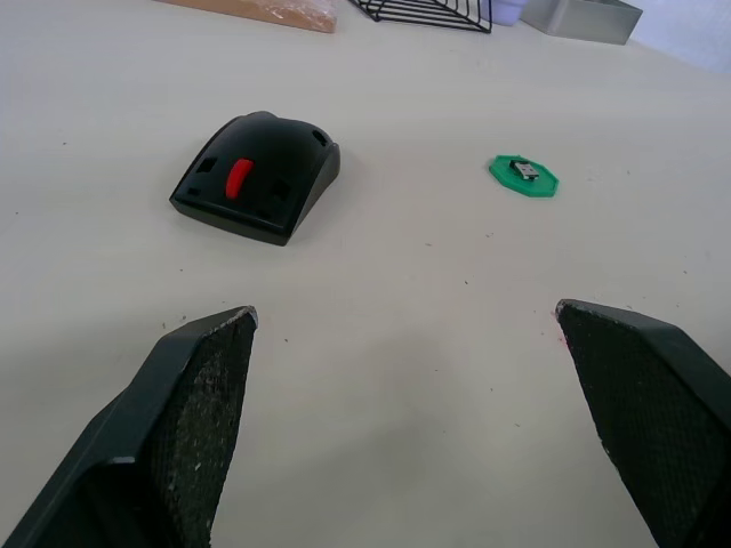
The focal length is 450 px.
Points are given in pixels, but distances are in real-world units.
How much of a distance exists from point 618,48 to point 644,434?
0.94 meters

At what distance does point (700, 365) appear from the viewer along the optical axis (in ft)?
0.22

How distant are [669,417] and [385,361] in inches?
4.16

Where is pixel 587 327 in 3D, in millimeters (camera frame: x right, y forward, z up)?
(44, 90, -10)

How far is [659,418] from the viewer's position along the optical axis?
0.07 meters

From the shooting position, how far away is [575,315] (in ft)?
0.31

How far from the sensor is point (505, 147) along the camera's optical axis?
1.106 ft

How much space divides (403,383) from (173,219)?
0.13 meters

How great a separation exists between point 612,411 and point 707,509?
0.89 inches

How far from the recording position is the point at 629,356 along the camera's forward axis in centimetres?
7.7

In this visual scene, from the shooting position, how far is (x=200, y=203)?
192 millimetres

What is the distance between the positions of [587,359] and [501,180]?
221mm

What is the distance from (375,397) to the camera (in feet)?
0.50

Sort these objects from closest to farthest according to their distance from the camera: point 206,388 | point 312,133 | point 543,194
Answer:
1. point 206,388
2. point 312,133
3. point 543,194

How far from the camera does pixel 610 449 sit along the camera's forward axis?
0.08 meters

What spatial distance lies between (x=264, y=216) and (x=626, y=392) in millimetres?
155

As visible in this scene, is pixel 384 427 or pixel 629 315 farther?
pixel 384 427

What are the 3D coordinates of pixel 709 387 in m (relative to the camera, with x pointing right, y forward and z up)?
(0.048, 0.062, -0.015)

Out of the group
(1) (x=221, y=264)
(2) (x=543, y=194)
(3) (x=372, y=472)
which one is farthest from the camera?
(2) (x=543, y=194)

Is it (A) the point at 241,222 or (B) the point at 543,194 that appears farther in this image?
(B) the point at 543,194

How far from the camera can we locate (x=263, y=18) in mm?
445

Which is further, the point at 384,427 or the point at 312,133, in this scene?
the point at 312,133

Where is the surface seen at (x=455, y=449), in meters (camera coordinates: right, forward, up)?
(0.027, 0.142, -0.055)
